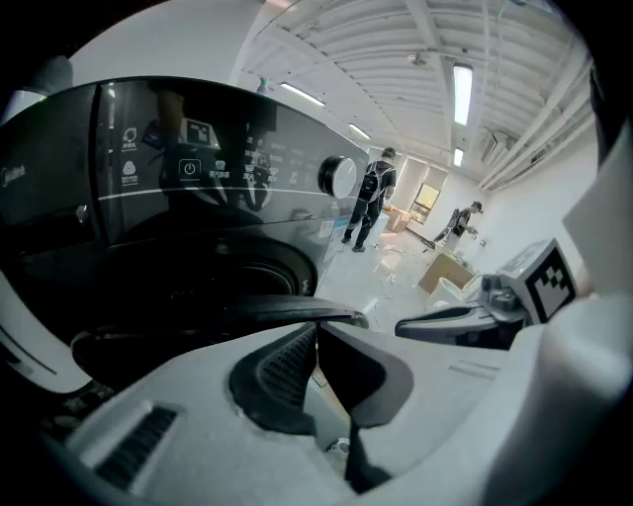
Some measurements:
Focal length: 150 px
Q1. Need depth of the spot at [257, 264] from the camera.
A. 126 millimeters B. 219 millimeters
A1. B

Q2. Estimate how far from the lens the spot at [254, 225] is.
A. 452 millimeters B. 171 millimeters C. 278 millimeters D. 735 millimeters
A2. B

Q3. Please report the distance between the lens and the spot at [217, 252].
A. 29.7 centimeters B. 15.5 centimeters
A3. B

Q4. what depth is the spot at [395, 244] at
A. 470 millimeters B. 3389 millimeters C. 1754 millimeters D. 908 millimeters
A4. B

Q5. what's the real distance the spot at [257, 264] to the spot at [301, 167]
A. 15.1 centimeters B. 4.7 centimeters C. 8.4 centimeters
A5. A

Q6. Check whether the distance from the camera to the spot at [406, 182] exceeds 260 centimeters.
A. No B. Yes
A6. B

